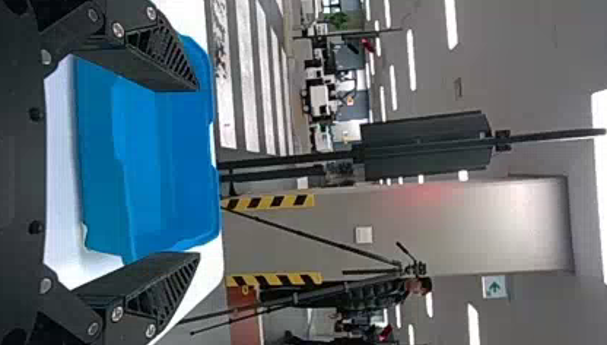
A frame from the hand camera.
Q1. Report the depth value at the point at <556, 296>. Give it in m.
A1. 2.48 metres

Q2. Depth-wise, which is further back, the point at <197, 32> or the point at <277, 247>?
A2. the point at <277, 247>

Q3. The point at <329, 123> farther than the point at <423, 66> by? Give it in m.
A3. 1.43 metres

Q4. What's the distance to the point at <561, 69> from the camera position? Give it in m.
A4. 2.34 metres

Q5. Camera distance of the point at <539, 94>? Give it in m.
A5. 2.58 metres

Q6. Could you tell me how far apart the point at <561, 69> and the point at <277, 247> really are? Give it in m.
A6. 2.58 metres

